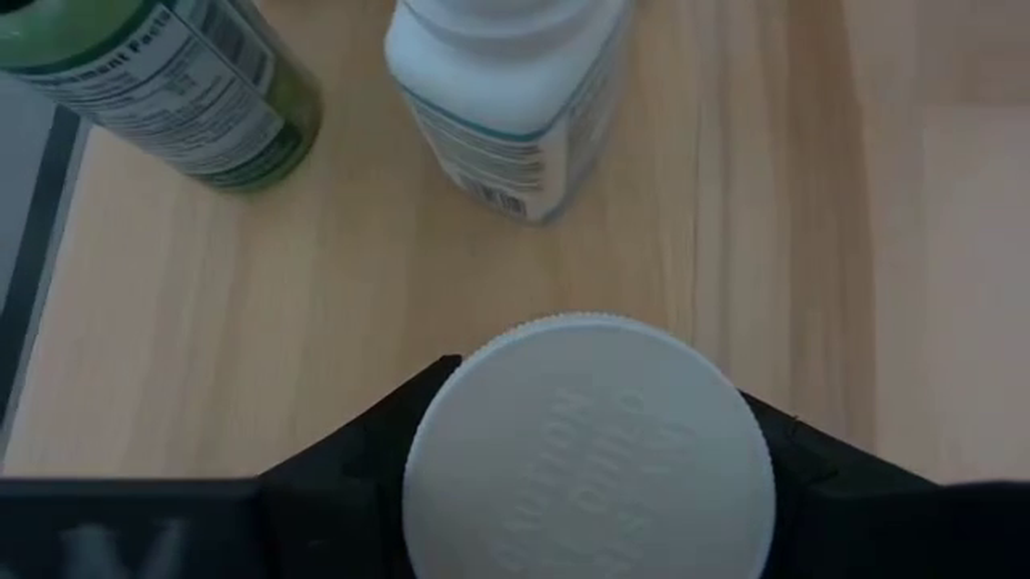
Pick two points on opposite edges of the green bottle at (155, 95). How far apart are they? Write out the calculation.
Physical size ≈ 6.4 cm
Opposite edges: (45, 95), (316, 95)
Size in pixels = 316 - 45 = 271 px
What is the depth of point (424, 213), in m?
0.153
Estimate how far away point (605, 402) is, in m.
0.063
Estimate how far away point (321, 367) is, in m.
0.147
